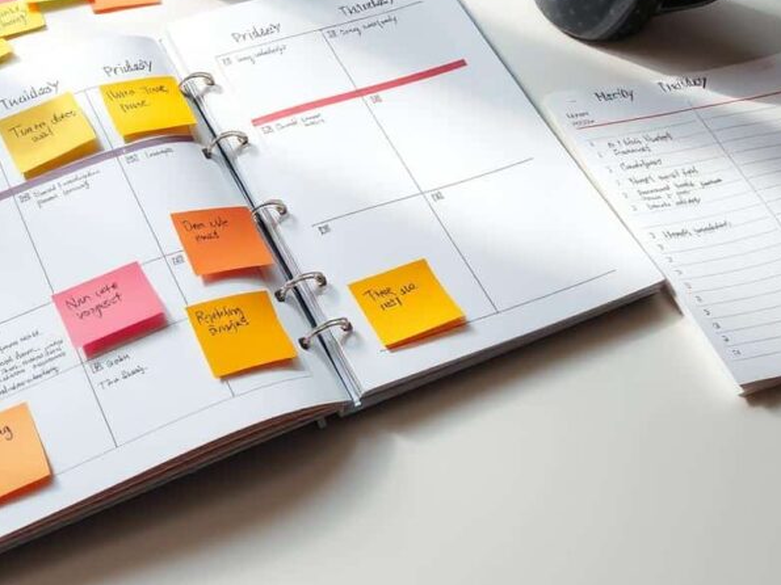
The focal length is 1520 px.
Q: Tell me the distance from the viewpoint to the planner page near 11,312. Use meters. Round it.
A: 0.71 m
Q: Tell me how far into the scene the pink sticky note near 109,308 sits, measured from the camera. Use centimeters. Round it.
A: 70 cm
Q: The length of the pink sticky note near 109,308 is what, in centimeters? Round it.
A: 4 cm
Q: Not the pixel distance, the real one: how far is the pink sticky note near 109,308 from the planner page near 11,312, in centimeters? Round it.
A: 5 cm
